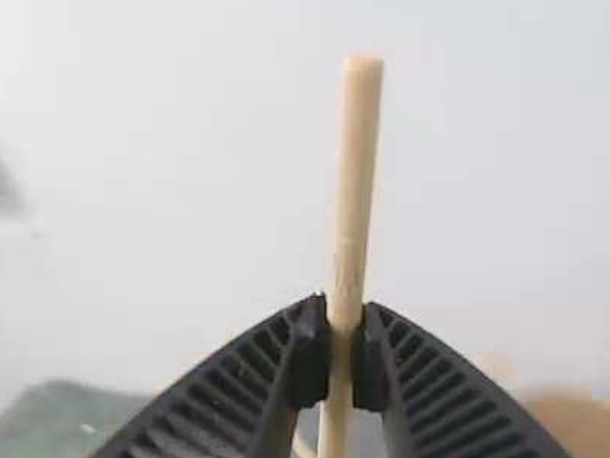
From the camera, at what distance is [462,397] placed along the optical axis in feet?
0.32

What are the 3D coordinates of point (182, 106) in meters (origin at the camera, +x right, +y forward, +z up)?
(-0.089, 0.513, 0.090)

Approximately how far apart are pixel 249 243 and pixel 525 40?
0.28 meters

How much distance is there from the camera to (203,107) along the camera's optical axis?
507mm

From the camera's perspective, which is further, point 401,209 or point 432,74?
point 401,209

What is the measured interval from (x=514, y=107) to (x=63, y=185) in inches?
15.27

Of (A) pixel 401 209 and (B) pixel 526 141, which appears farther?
(A) pixel 401 209

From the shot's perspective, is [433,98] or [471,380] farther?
[433,98]

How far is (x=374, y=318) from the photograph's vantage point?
121 millimetres

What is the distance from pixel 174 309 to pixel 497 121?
0.36 meters

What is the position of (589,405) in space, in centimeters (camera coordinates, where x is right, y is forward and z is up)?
(11.7, 27.8, -7.3)

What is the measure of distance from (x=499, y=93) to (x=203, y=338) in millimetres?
374

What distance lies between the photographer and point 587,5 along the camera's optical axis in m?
0.36

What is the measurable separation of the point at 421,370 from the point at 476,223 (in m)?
0.38

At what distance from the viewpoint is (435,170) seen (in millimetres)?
460

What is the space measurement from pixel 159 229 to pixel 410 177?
0.773ft

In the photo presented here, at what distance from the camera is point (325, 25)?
433mm

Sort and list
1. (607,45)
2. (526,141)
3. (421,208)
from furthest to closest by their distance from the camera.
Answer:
(421,208) → (526,141) → (607,45)

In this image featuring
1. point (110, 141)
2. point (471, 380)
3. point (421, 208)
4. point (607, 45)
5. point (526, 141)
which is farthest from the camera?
point (110, 141)

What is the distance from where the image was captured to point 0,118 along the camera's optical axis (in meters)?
0.59

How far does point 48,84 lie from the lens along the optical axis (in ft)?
1.80

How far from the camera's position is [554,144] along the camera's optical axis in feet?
1.36

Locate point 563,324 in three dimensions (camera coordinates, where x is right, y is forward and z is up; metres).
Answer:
(0.188, 0.490, -0.070)
